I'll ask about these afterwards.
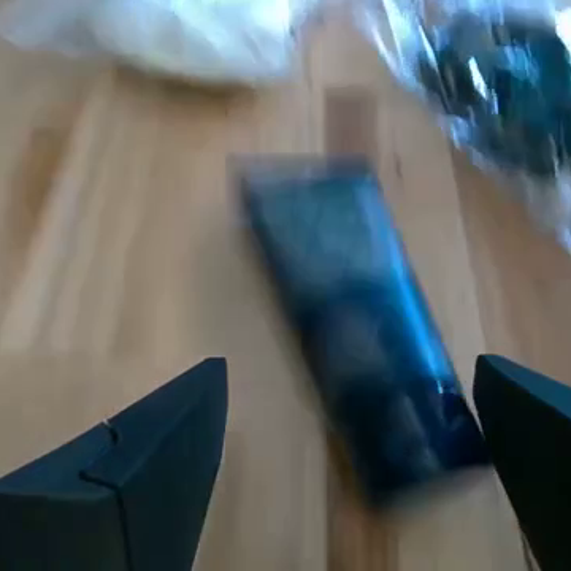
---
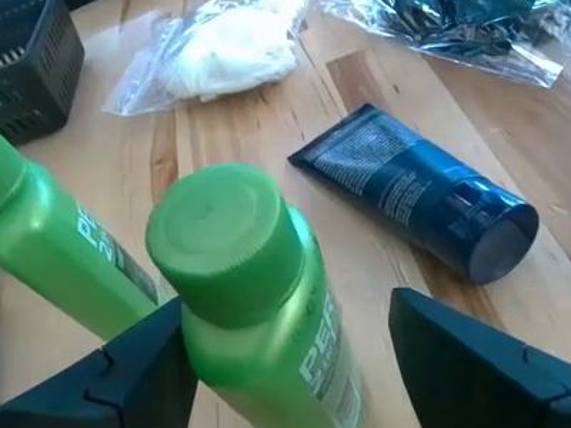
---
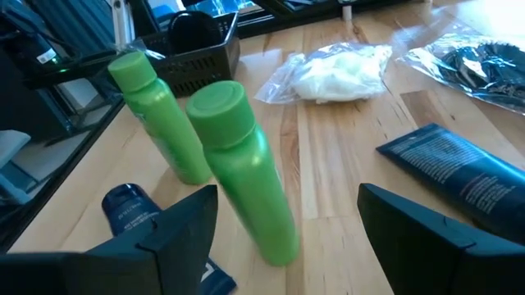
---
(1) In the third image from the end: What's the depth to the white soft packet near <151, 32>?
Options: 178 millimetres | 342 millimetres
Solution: 178 millimetres
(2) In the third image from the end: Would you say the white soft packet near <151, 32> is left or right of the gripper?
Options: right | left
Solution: left
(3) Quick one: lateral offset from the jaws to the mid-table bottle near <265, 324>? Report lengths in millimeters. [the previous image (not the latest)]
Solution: Left by 10 millimetres.
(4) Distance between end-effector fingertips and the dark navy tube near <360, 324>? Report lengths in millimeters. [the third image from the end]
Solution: 14 millimetres.
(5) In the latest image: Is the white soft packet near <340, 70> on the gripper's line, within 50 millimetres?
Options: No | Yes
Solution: No
